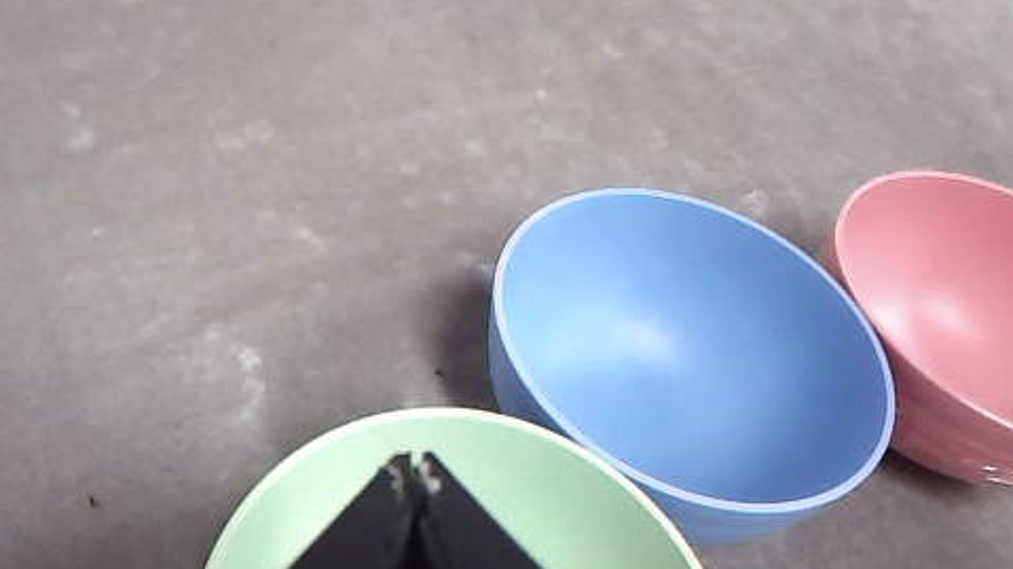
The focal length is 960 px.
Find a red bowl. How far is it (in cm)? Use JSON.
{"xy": [954, 263], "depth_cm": 46.9}
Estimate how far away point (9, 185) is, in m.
0.453
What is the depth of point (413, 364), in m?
0.418
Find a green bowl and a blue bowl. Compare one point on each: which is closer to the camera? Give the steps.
Green bowl: at (559, 500), depth ≈ 31.3 cm
Blue bowl: at (667, 333), depth ≈ 43.1 cm
Depths: 31.3 < 43.1
Closer to the camera: green bowl
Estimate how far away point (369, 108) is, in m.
0.535
